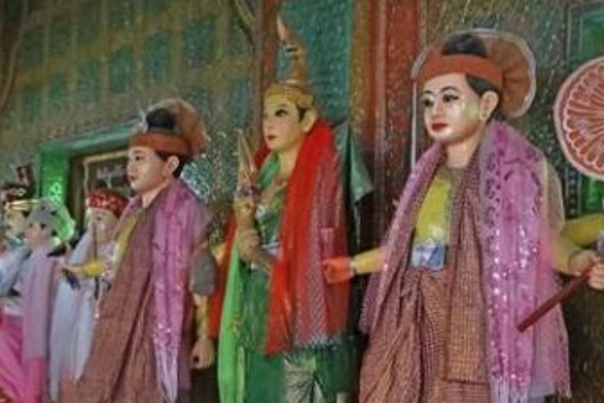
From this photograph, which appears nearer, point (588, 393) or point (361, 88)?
point (588, 393)

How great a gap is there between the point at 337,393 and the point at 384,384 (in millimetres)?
461

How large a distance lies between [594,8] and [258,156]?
1217 mm

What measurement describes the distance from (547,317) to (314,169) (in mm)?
903

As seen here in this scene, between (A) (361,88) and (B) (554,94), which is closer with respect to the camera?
(B) (554,94)

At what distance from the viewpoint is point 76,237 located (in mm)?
4992

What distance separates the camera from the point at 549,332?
222 cm

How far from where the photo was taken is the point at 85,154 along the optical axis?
5259 millimetres

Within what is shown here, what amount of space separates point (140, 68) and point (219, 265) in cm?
191

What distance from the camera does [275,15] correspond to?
12.8 feet

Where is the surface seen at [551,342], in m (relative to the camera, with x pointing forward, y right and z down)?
(2.22, 0.61, 0.35)

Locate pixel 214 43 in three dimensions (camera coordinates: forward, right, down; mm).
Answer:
(4223, -389, -706)

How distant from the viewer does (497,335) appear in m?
2.22

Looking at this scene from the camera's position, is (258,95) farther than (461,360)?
Yes

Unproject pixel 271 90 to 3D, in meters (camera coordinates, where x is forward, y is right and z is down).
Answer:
(2.96, -0.09, -0.35)

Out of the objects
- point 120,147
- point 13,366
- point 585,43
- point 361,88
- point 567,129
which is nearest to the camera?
point 567,129

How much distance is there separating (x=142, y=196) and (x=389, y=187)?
2.86ft

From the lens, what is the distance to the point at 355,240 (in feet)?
9.77

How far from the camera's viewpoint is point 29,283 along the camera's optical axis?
13.1 ft

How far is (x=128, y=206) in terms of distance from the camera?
11.3ft

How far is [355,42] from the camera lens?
343cm

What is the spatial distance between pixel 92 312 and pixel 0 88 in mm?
2588

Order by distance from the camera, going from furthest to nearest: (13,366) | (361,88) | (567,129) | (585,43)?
(13,366), (361,88), (585,43), (567,129)
